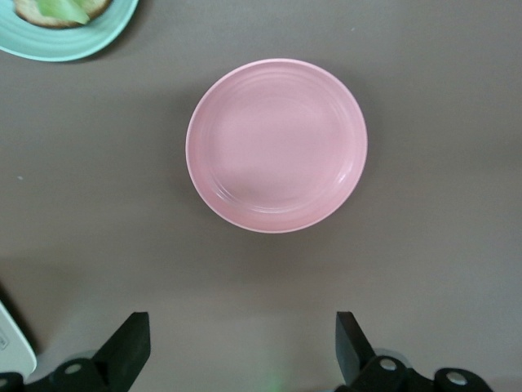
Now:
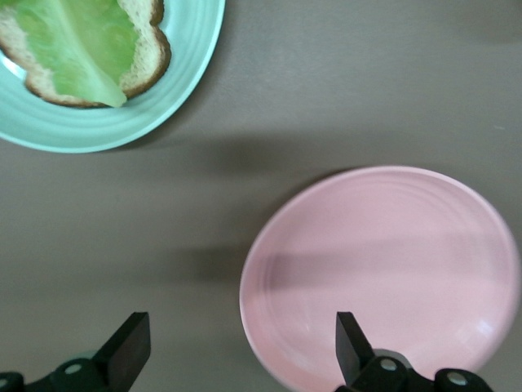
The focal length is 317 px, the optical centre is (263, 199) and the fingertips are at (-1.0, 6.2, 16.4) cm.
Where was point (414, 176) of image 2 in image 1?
[295, 66]
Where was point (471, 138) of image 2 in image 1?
[334, 37]
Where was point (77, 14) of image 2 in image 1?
out of view
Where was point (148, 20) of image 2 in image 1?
out of view
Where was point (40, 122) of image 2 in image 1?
[28, 40]
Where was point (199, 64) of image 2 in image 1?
out of view
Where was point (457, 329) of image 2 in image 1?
[337, 173]
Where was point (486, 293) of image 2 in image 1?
[352, 147]
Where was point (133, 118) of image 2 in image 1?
[95, 34]
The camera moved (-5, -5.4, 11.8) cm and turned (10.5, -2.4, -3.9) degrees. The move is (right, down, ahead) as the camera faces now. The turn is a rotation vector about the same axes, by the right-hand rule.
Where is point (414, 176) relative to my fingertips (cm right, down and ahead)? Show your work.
Match in image 1: (295, 66)
Lens distortion: small
Corrected for the turn = (295, 66) rotated by (-10.5, 2.4, 3.9) degrees = (313, 132)
Disparity in x = 313 - 414 = -101 px
Pixels from centre = 313 - 263 = 50 px
Depth = (focal length * move right - pixels from centre * move ahead) / disparity = (317 * (-5) - 50 * 11.8) / (-101) = (-1585 - 590) / (-101) = -2175 / (-101) = 21.5 cm
Right of the camera = (x - centre x) * depth / focal length = (414 - 263) * 21.5 / 317 = 10.2 cm
Down from the camera = (y - centre y) * depth / focal length = (176 - 199) * 21.5 / 317 = -1.6 cm
From the fingertips = (right, down, depth) - fingertips = (10.2, -1.6, 21.5) - (-1.0, 6.2, 16.4) = (11.2, -7.8, 5.1) cm
Would closing now pinch that exact spot? no
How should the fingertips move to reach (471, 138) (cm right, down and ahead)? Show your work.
Match in image 1: (334, 37)
Lens distortion: small
Corrected for the turn = (334, 37) rotated by (-10.5, 2.4, 3.9) degrees = (351, 109)
Disparity in x = 351 - 471 = -120 px
Pixels from centre = 351 - 263 = 88 px
Depth = (focal length * move right - pixels from centre * move ahead) / disparity = (317 * (-5) - 88 * 11.8) / (-120) = (-1585 - 1038.4) / (-120) = -2623.4 / (-120) = 21.9 cm
Right of the camera = (x - centre x) * depth / focal length = (471 - 263) * 21.9 / 317 = 14.4 cm
Down from the camera = (y - centre y) * depth / focal length = (138 - 199) * 21.9 / 317 = -4.2 cm
From the fingertips = (right, down, depth) - fingertips = (14.4, -4.2, 21.9) - (-1.0, 6.2, 16.4) = (15.4, -10.4, 5.5) cm
Would closing now pinch that exact spot? no
